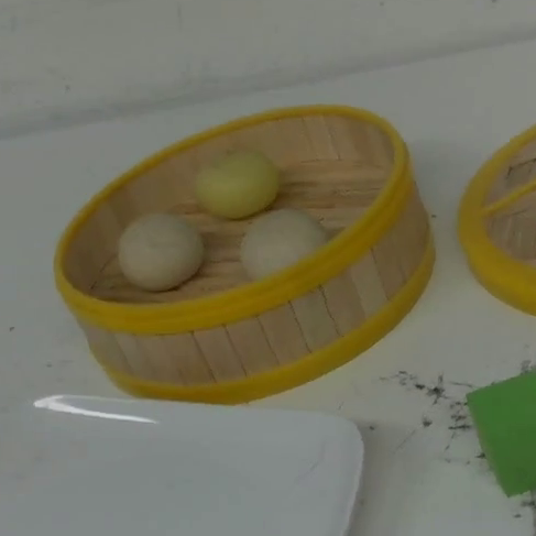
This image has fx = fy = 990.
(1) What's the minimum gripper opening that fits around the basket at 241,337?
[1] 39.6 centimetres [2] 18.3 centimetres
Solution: [2]
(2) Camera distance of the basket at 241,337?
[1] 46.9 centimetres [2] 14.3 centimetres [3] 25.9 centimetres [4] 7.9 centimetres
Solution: [1]
